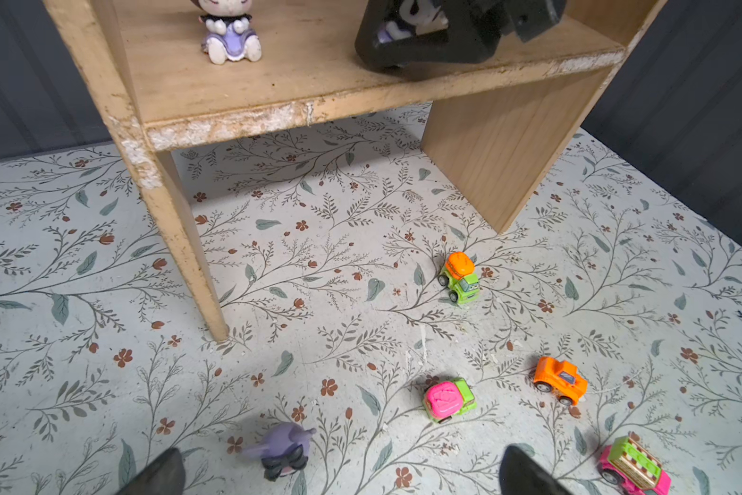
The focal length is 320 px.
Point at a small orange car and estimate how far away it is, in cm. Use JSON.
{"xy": [559, 376], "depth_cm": 31.0}
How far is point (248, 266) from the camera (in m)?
0.373
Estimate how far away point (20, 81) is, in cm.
40.4
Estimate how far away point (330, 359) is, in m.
0.322
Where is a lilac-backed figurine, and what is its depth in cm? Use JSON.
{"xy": [282, 449], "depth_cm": 22.9}
